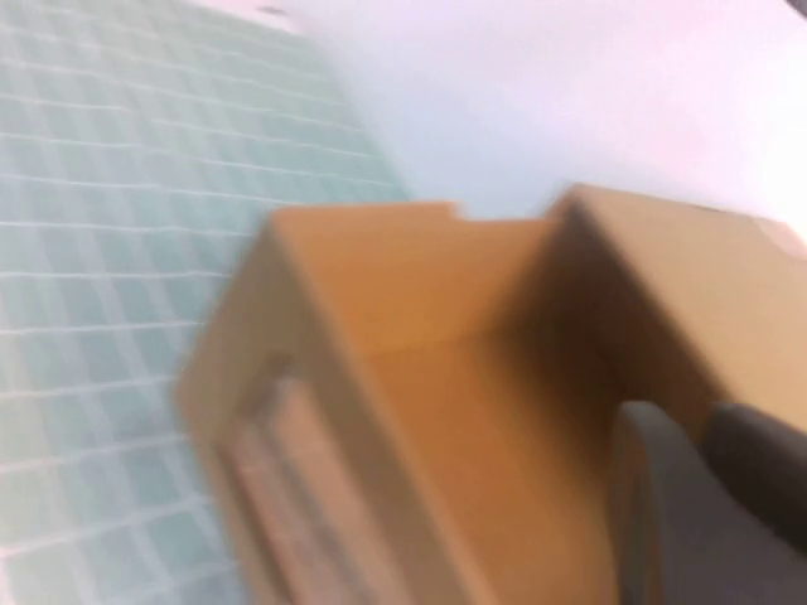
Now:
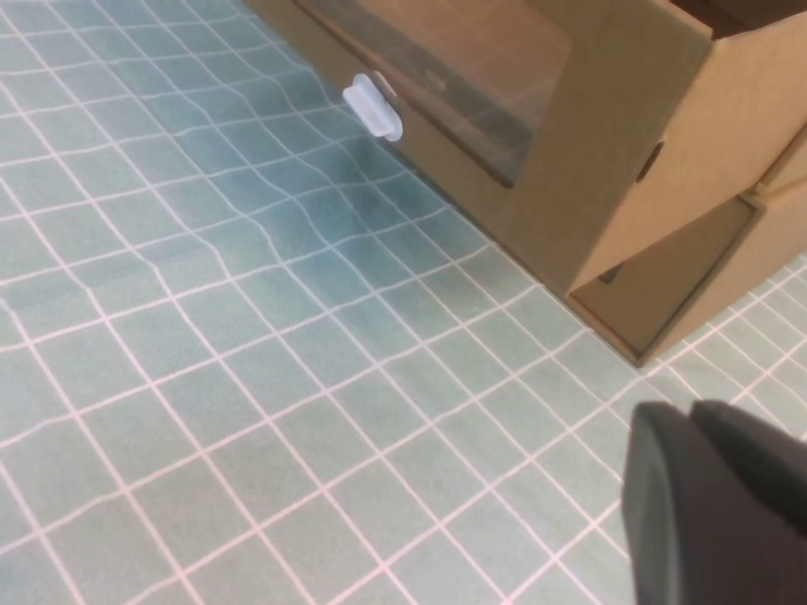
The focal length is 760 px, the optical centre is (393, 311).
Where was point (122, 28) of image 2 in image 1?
[46, 282]
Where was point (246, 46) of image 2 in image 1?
[185, 321]
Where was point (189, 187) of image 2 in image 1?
[51, 559]
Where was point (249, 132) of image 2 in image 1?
[151, 464]
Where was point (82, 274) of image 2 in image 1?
out of view
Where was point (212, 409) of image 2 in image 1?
out of view
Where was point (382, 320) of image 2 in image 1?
out of view
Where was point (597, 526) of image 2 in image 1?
out of view
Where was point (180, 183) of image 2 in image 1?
[42, 552]
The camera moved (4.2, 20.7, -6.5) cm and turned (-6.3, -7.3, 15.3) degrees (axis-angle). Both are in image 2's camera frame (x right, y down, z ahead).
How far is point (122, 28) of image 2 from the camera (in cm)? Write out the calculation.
In image 1: (46, 282)
Lens distortion: small
With the camera's turn undone = (46, 282) rotated by (6.3, 7.3, -15.3) degrees = (149, 278)
Parallax in y = 278 - 28 = 250 px
Pixels from centre = 278 - 311 = -33 px
Depth = (focal length * move down - pixels from centre * move ahead) / parallax = (760 * 20.7 - (-33) * (-6.5)) / 250 = (15732 - 214.5) / 250 = 15517.5 / 250 = 62.1 cm
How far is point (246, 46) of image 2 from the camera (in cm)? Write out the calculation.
In image 1: (185, 321)
Lens distortion: small
With the camera's turn undone = (185, 321) rotated by (6.3, 7.3, -15.3) degrees = (284, 280)
Parallax in y = 280 - 46 = 234 px
Pixels from centre = 280 - 311 = -31 px
Depth = (focal length * move down - pixels from centre * move ahead) / parallax = (760 * 20.7 - (-31) * (-6.5)) / 234 = (15732 - 201.5) / 234 = 15530.5 / 234 = 66.4 cm
